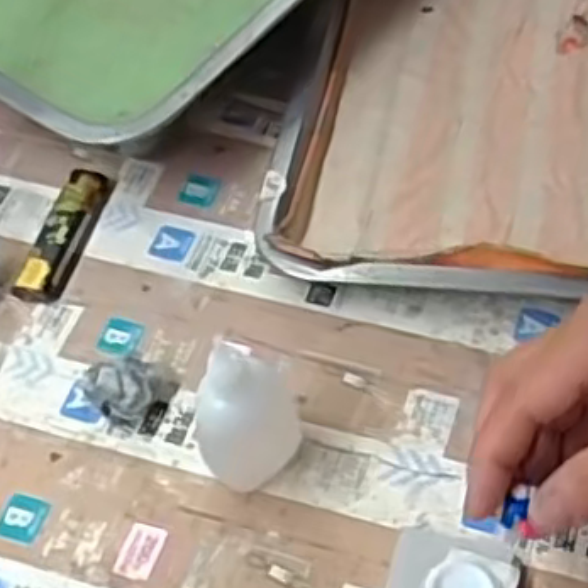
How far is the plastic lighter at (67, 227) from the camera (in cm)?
50.6
